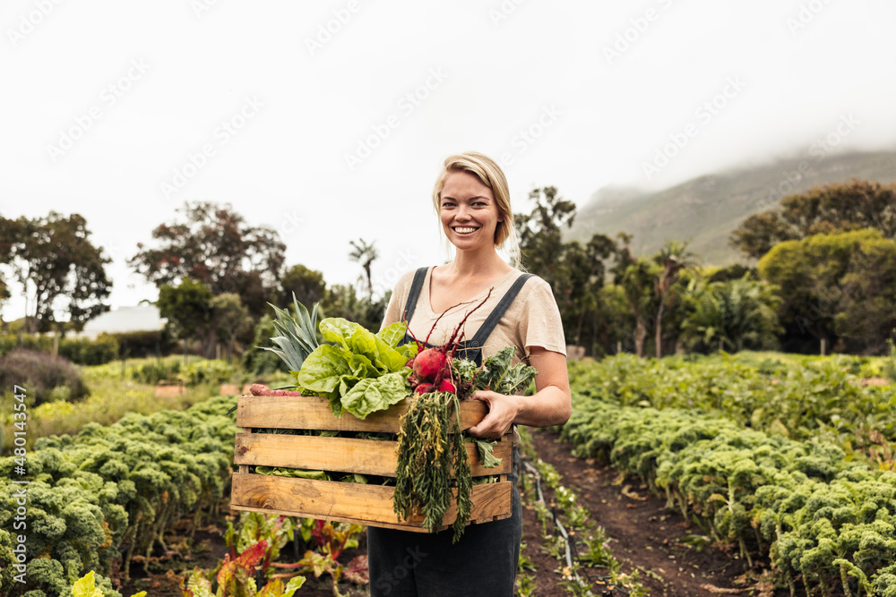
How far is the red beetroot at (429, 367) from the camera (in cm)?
151.4
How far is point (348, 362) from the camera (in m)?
1.62
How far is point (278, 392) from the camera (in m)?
1.87
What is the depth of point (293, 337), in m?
1.93
